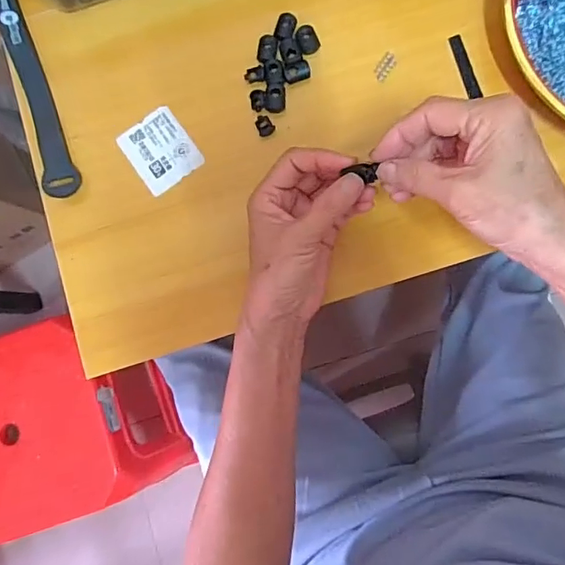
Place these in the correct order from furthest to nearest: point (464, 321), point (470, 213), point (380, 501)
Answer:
point (464, 321) → point (380, 501) → point (470, 213)

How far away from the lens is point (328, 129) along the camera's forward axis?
1.230 ft

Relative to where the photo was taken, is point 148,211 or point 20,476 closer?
point 148,211

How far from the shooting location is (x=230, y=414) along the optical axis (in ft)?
1.091

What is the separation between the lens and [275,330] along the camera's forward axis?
327 millimetres

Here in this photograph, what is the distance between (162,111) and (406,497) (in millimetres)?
381

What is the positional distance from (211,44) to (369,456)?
41.6 centimetres

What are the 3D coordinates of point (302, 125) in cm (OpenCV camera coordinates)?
(1.6, -12.1, 37.7)

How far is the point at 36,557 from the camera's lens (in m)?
0.936

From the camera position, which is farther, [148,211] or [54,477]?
[54,477]

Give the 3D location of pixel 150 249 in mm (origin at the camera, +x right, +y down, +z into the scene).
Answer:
(-103, -26, 384)

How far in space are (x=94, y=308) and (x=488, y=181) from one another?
288 millimetres

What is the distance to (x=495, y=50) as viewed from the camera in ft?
1.214

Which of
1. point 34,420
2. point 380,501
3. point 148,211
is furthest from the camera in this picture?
point 34,420

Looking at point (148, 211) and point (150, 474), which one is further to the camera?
point (150, 474)

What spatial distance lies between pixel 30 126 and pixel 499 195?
355 millimetres

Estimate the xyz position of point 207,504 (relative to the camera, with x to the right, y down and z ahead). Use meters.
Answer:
(-0.048, 0.144, 0.327)

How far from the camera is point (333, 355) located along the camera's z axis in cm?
87.4

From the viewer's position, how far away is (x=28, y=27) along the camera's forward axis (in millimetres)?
402

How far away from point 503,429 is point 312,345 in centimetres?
40.9

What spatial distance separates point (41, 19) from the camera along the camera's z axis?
403 mm

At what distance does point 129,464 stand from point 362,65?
0.539 meters

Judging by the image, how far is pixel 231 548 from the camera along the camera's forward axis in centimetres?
31.3
